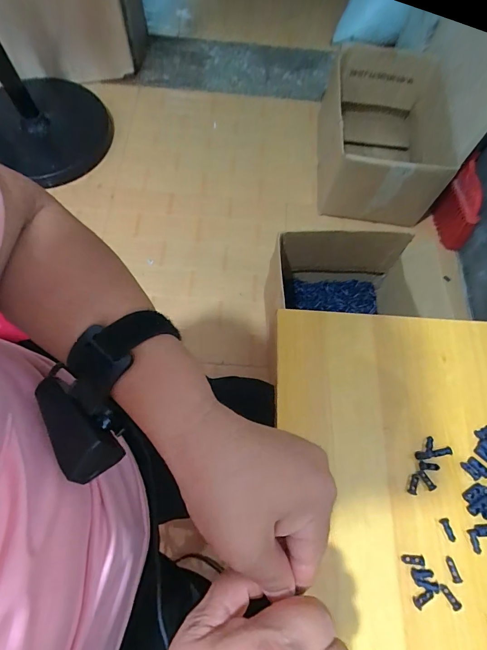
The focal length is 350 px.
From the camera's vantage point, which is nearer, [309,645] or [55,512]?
[309,645]

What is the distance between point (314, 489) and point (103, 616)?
0.181 metres

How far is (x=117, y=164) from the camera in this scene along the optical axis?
38.49 inches

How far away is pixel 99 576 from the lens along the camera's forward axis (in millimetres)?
231

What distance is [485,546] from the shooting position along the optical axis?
0.282 meters

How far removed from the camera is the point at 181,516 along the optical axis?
1.376ft

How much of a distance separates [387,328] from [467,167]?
2.693 feet

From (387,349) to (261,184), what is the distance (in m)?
0.799

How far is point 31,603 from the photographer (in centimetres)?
18.1

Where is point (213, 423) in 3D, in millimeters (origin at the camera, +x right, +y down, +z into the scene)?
(-16, 52, 187)

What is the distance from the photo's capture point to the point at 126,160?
96.7cm

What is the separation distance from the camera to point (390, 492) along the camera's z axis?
29.5 centimetres

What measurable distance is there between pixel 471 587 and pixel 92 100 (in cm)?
131.5

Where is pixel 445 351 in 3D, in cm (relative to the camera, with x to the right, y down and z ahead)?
(19.6, 2.5, 34.2)

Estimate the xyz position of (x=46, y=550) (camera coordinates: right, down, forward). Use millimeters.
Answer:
(-109, 125, 195)

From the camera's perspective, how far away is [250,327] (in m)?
0.855

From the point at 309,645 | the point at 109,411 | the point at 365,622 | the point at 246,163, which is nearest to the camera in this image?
the point at 309,645

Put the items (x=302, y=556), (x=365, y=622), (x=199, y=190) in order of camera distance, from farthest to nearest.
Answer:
(x=199, y=190)
(x=365, y=622)
(x=302, y=556)

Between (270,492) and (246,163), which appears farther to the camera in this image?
(246,163)

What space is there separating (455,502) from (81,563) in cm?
28.7

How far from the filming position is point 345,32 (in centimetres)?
118.0

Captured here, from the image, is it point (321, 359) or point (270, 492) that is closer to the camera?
point (270, 492)

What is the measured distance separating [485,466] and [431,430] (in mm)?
50
